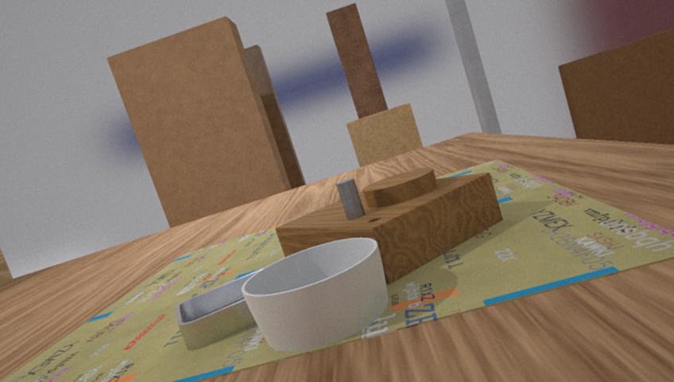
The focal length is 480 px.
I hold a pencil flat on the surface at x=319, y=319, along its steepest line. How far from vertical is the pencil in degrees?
7

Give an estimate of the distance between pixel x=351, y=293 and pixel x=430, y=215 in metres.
0.084

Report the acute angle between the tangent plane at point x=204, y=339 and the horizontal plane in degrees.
90

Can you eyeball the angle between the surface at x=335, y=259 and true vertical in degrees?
5

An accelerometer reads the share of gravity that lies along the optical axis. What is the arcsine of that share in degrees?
7

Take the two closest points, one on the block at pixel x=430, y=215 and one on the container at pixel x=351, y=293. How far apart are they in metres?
0.004

